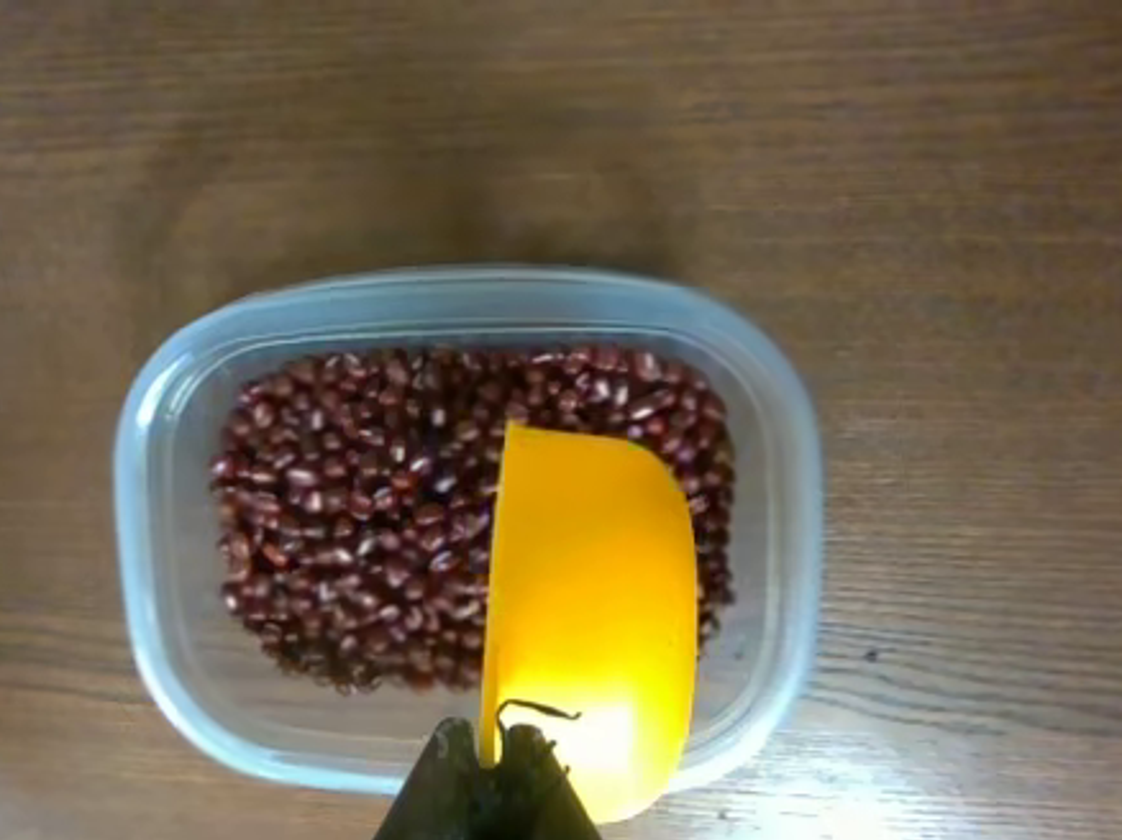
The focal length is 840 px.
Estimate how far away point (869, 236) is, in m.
0.240
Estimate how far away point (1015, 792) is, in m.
0.257
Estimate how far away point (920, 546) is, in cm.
25.0
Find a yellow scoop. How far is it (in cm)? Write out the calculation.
Position in the image: (593, 585)
Edges: (487, 618), (696, 633)
Span in the image = √((696 - 487)² + (633 - 618)²) = 210 px
Actual span ≈ 3.0 cm
Distance from the camera = focal length × actual span / span in the image = 840 × 3.0 / 210 = 12.0 cm
